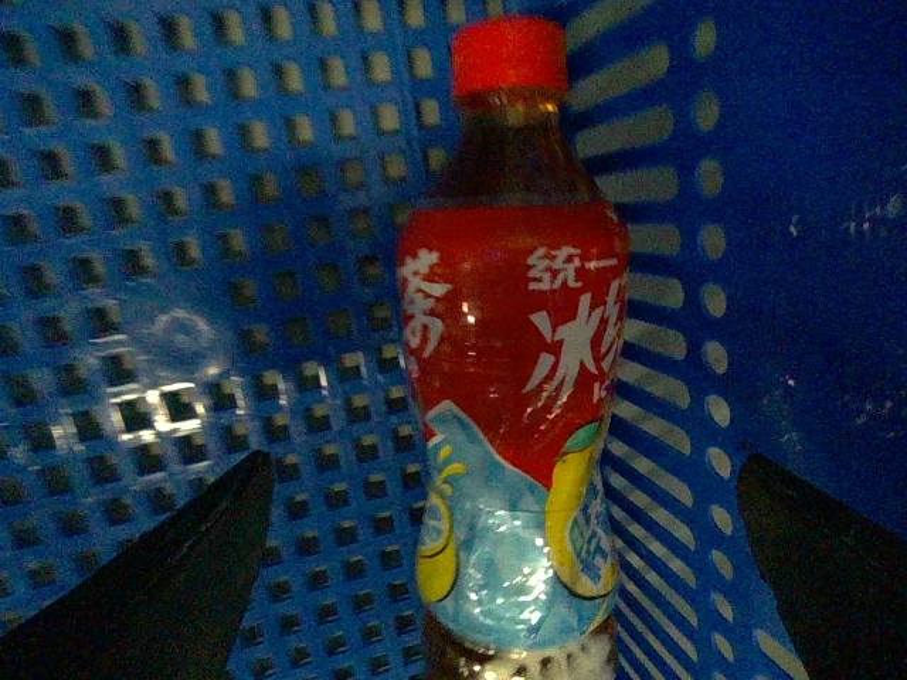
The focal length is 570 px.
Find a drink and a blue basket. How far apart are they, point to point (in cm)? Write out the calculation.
Drink: pixel (513, 354), depth ~ 13.6 cm
Blue basket: pixel (169, 284), depth ~ 16.8 cm
Difference across the image ~ 10.2 cm
Depth difference = 16.8 - 13.6 = 3.2 cm
Total distance = sqrt(difference across the image**2 + depth difference**2) = sqrt(10.2**2 + 3.2**2) = 10.7 cm
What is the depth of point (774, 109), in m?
0.106
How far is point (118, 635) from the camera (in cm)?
6.1
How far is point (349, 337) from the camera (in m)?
0.186
